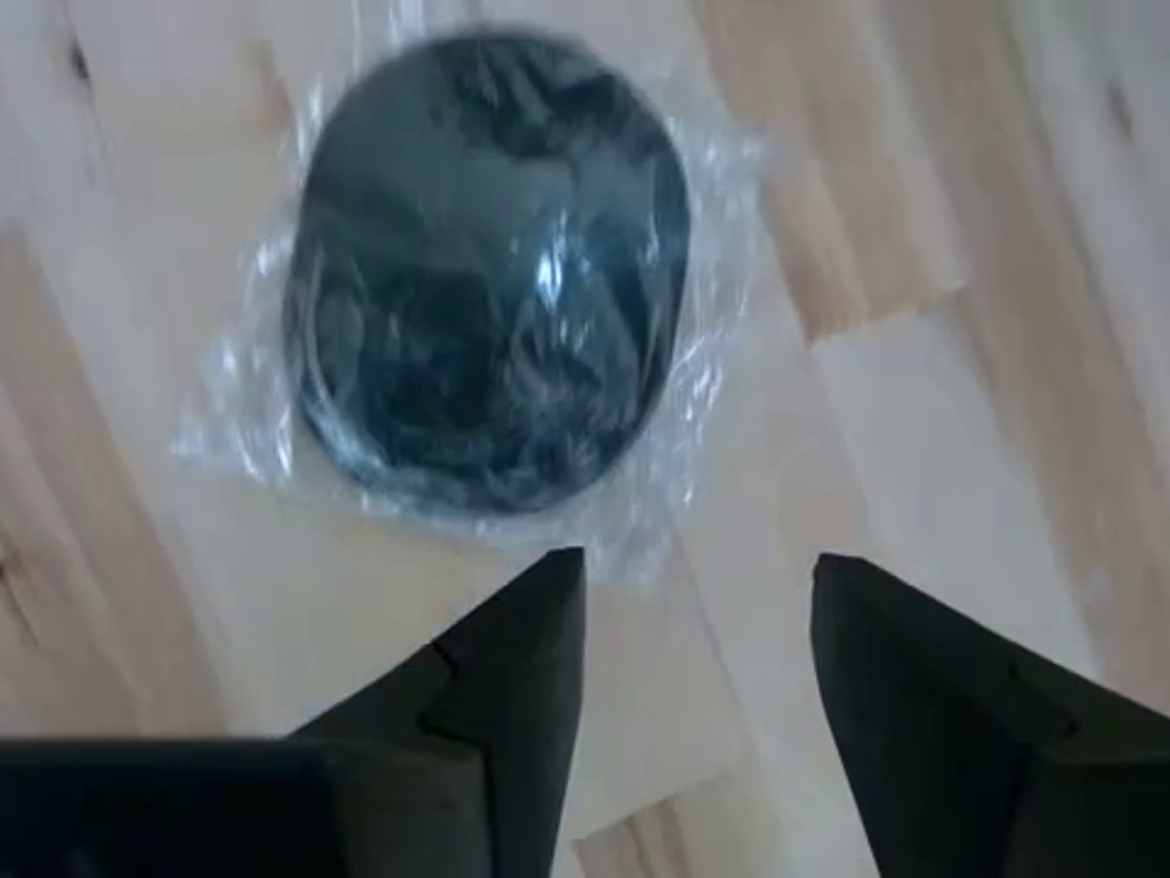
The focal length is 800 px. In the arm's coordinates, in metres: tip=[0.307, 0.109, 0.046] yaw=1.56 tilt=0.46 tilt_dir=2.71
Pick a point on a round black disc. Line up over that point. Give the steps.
Round black disc: pixel (493, 269)
Spot straight below the gripper: (620, 546)
Error right in the image: about -0.028 m
Error up in the image: about 0.055 m
Image right, in the arm's axes = (cos(yaw), sin(yaw)) = (cos(1.56), sin(1.56)) = (0.011, 1.000)
Image up, in the arm's axes = (-sin(yaw), cos(yaw)) = (-1.000, 0.011)
Move = error right * image right + error up * image up = -0.028 * (0.011, 1.000) + 0.055 * (-1.000, 0.011) = (-0.055, -0.027) m
Target = tip + move = (0.307, 0.109) + (-0.055, -0.027) = (0.252, 0.082) m
Length of the move = sqrt((-0.055)^2 + (-0.027)^2) = 0.061 m
Already lined up (within 0.02 m)? 0.061 >= 0.02, so no
